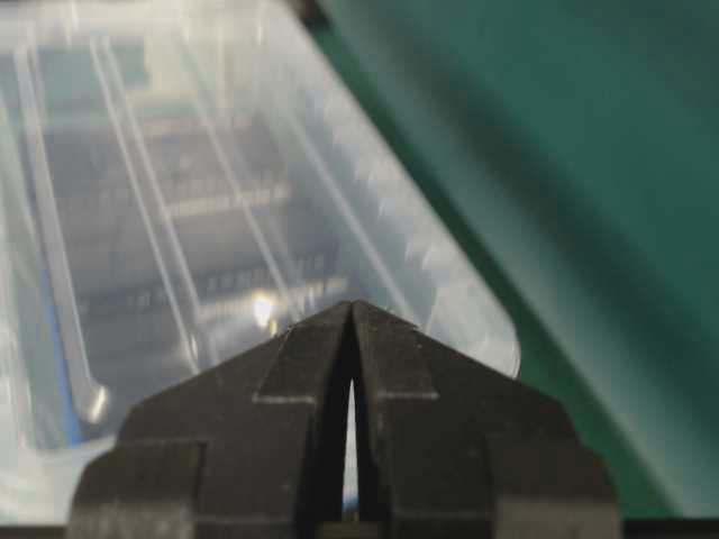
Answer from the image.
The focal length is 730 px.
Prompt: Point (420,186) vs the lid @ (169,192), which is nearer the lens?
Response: the lid @ (169,192)

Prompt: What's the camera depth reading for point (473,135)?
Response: 63.2 cm

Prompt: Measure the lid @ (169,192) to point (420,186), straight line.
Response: 27.0 cm

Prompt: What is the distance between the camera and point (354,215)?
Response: 40.4 cm

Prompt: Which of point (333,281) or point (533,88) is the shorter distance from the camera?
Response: point (333,281)

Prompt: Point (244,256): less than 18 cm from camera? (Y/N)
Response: N

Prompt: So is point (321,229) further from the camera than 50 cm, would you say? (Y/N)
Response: N

